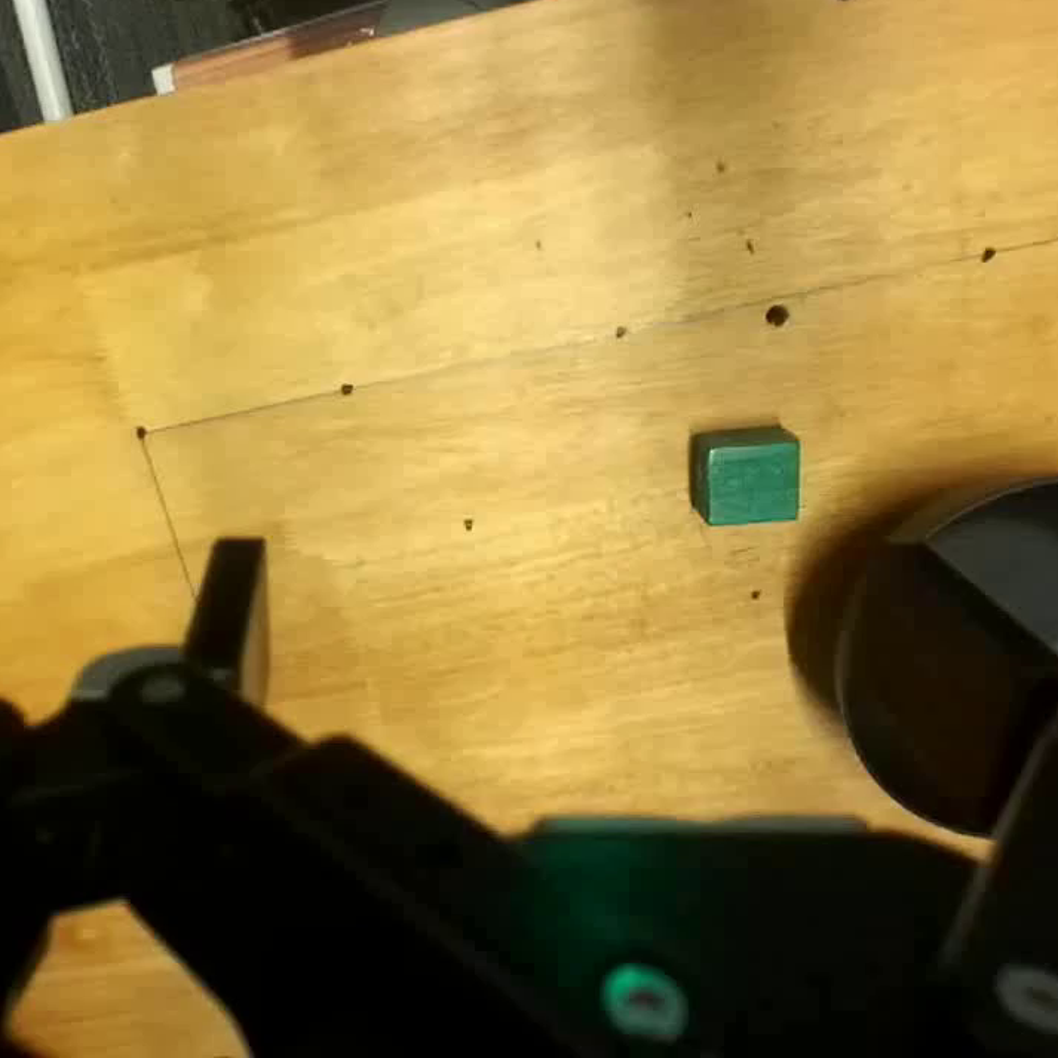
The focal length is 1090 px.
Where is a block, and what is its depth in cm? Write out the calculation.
Pixel: (747, 462)
Endpoints: (691, 480), (799, 472)
Size in the image = √((799 - 691)² + (480 - 472)²) = 108 px
Physical size ≈ 4.6 cm
Distance from the camera = focal length × physical size / size in the image = 1090 × 4.6 / 108 = 46.4 cm
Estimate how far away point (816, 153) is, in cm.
46.3
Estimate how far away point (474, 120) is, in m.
0.472
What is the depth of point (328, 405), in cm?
50.7
